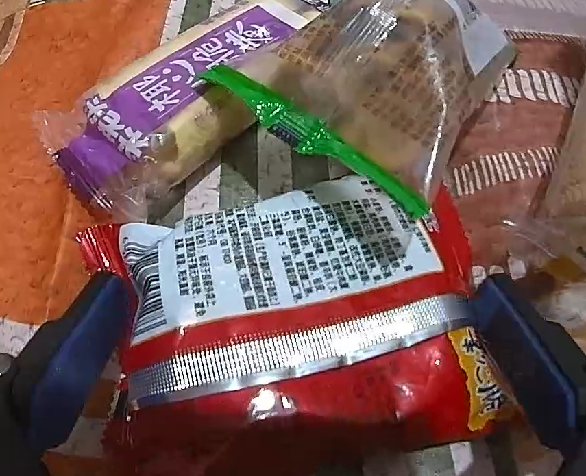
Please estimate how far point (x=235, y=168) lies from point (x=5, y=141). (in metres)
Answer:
0.101
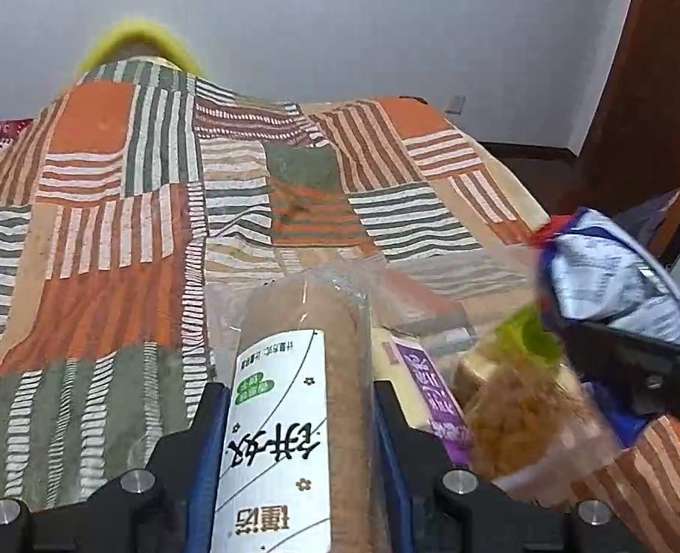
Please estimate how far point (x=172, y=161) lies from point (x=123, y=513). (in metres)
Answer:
0.539
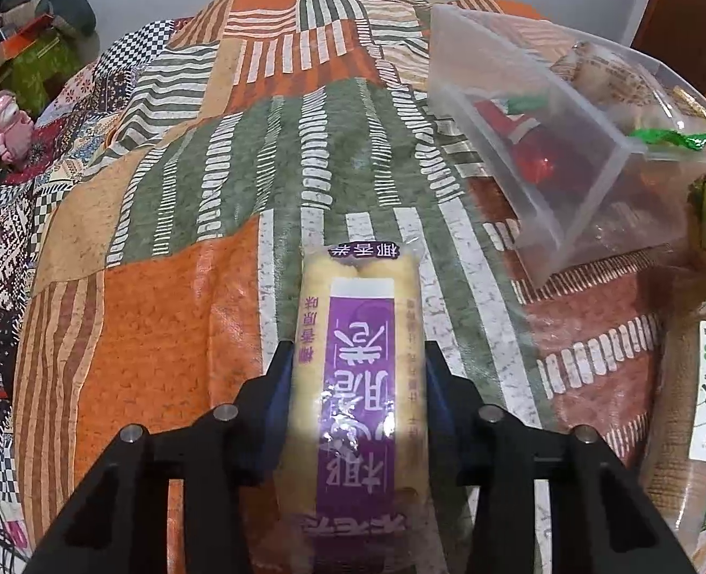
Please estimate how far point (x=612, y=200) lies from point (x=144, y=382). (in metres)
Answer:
0.203
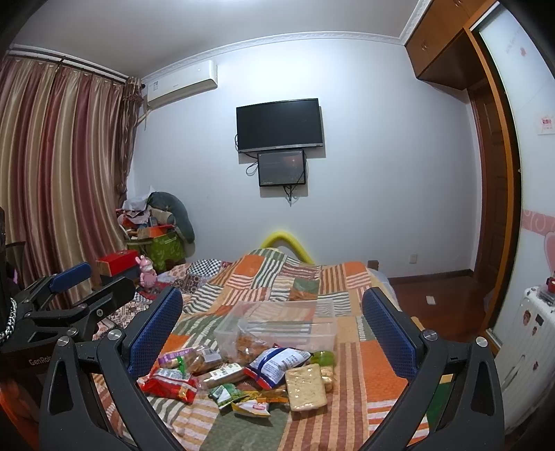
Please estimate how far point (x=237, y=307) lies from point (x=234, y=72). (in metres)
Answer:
2.091
